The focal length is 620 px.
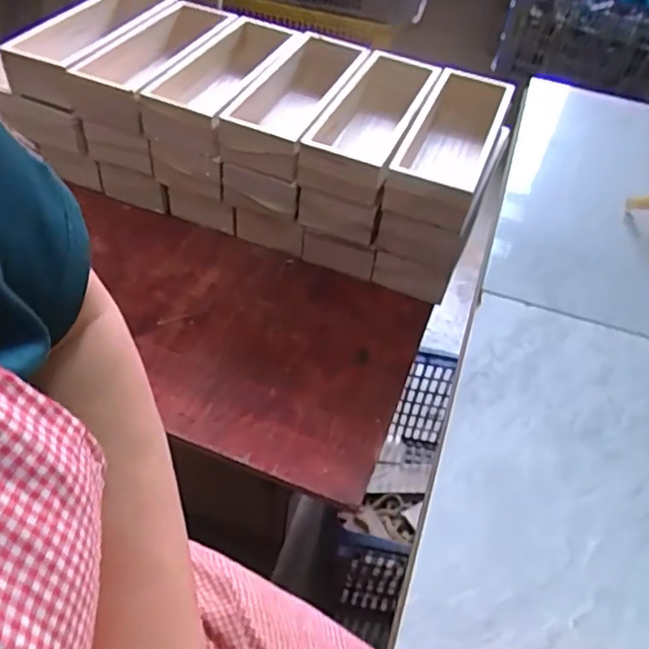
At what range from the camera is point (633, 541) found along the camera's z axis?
0.37 m

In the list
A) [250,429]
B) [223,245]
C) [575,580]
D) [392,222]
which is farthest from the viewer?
[223,245]

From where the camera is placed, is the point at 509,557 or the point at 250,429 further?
the point at 250,429

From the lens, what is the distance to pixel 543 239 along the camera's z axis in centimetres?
57.5

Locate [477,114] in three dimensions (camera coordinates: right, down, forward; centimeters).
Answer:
(23.1, -31.6, 92.8)

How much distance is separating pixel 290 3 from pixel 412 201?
143.3cm

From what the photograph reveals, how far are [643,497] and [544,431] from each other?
2.74 inches

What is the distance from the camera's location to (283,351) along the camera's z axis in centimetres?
76.0

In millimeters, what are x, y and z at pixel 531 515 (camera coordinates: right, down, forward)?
(126, 115, 373)

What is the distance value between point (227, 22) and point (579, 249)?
658 millimetres

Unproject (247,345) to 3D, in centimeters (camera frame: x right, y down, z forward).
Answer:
(-9.6, 2.7, 76.6)

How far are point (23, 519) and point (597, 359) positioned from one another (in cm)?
42.1

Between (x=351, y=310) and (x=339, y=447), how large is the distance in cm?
20.3

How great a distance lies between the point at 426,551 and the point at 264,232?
0.58 m

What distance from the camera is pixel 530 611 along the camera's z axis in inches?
13.22

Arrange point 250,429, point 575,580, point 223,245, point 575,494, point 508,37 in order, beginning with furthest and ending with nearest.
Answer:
1. point 508,37
2. point 223,245
3. point 250,429
4. point 575,494
5. point 575,580

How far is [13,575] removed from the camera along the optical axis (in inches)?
5.70

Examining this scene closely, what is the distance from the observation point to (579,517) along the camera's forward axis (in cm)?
37.4

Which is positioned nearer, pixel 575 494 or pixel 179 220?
pixel 575 494

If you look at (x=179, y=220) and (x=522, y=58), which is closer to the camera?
(x=179, y=220)

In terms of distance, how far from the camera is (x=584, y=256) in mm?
569

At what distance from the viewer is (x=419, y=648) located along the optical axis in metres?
0.32

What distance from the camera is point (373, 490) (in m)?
1.11
